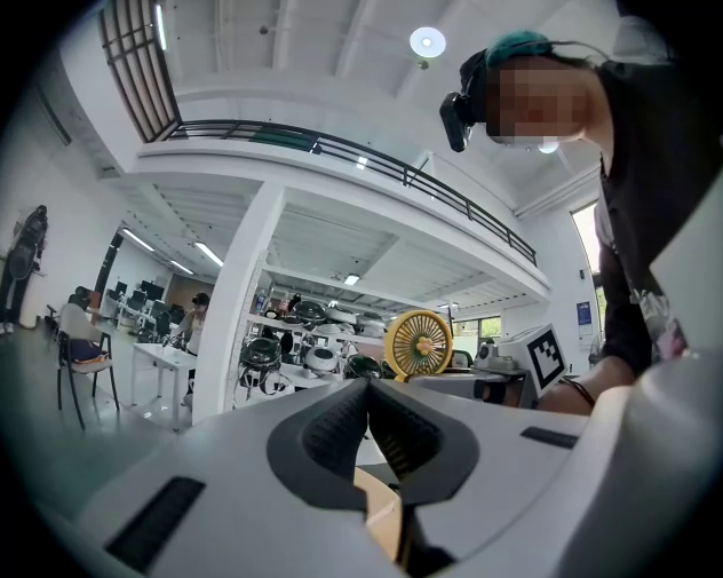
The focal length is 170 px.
What's the camera depth reading for the point at (498, 171)? (in meters) Tell me briefly.
3.14 m or so.
By how much does the camera's distance to the point at (479, 218) exceed its distance to the point at (486, 244)? (in meters) Tell me briefly.
About 0.54 m.
What distance is the point at (413, 179) from the camera at? (in meters) Tell me briefly.
Roughly 2.24 m from the viewpoint.
How far from the camera would you say the point at (364, 189) is? (in meters) Tell me briefly.
Around 1.65 m.
